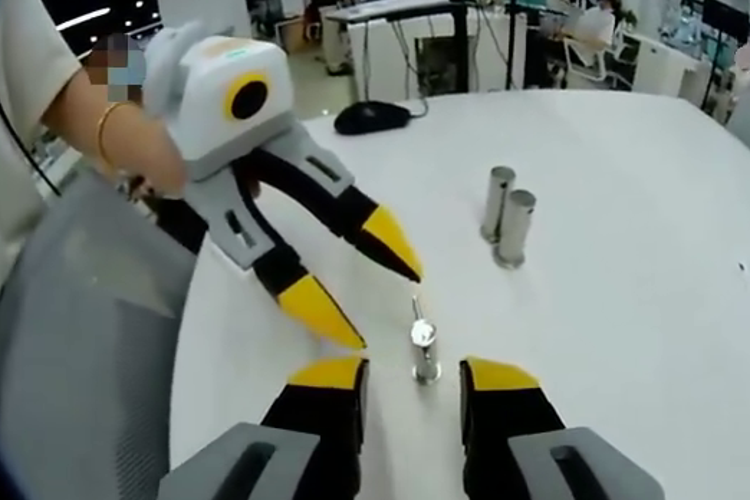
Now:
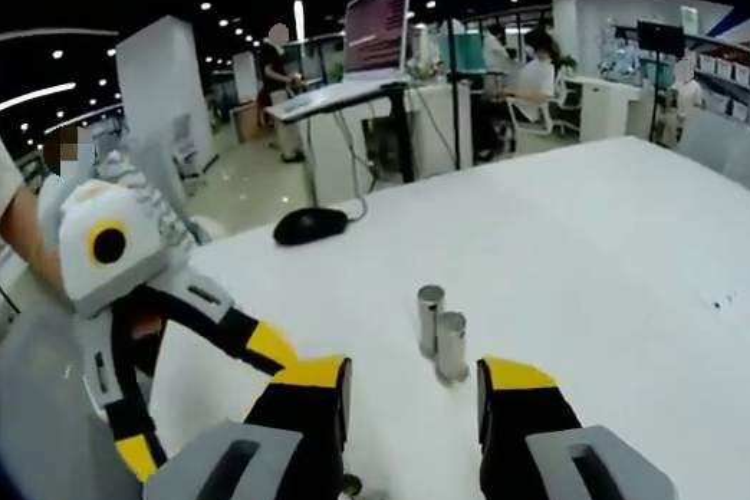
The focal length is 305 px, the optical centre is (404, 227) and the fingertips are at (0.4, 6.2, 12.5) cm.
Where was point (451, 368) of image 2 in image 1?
[510, 252]
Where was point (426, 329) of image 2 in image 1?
[491, 209]
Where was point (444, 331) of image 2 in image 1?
[513, 207]
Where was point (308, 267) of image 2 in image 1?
[370, 156]
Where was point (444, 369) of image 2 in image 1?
[503, 252]
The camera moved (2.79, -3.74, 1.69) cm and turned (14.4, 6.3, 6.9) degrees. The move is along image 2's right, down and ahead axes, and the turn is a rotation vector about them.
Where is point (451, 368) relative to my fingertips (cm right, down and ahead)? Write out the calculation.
Same point in image 1: (510, 252)
Lens distortion: too large to triangulate
Depth ≈ 19.7 cm
Right of the camera ≈ 3.3 cm
Down from the camera ≈ 9.9 cm
From the fingertips = (right, down, depth) - fingertips = (3.3, 9.9, 19.7) - (0.4, 6.2, 12.5) = (2.9, 3.7, 7.2) cm
Would closing now pinch that exact spot? no
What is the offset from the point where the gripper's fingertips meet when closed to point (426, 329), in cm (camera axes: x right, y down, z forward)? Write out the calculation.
Same point in image 1: (491, 209)
Lens distortion: too large to triangulate
Depth ≈ 22.0 cm
Right of the camera ≈ 1.6 cm
Down from the camera ≈ 7.7 cm
From the fingertips = (right, down, depth) - fingertips = (1.6, 7.7, 22.0) - (0.4, 6.2, 12.5) = (1.2, 1.5, 9.5) cm
Would closing now pinch that exact spot? no
